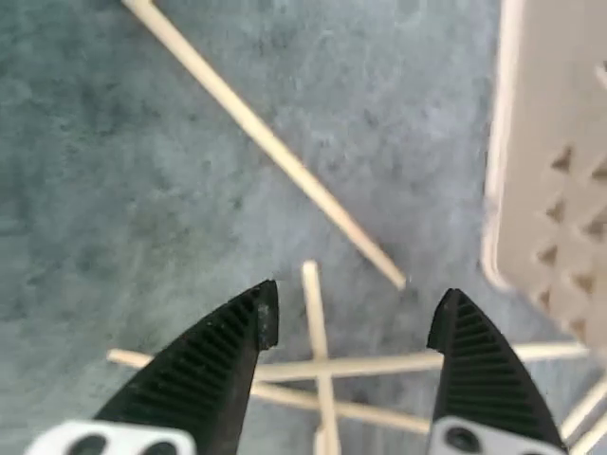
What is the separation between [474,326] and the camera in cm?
11.0

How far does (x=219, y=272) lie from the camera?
15.2 centimetres

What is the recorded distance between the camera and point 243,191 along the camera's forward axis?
144 mm

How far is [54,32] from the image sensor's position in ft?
0.402

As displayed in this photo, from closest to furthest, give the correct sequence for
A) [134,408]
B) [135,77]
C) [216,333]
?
[134,408], [216,333], [135,77]

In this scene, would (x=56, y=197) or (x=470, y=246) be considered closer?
(x=56, y=197)

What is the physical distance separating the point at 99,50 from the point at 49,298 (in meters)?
0.082

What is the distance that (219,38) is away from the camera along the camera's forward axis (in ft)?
0.425

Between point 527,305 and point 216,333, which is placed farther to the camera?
point 527,305

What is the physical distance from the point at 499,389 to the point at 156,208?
0.112 m

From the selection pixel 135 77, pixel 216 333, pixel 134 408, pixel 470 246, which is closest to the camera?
pixel 134 408

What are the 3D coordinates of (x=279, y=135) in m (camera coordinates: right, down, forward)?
(-0.011, -0.031, 0.141)

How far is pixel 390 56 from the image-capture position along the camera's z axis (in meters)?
0.139

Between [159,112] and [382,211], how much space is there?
0.267 ft

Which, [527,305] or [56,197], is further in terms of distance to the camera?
[527,305]

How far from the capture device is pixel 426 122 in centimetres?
14.7

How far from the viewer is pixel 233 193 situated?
5.67 inches

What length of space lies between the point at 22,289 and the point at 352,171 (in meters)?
0.118

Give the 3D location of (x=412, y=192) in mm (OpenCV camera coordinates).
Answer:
(36, -13, 154)

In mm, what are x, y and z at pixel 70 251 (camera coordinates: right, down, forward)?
(-80, 8, 142)

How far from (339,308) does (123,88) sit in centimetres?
10.5

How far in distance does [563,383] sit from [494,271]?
75mm

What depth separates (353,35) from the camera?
0.135m
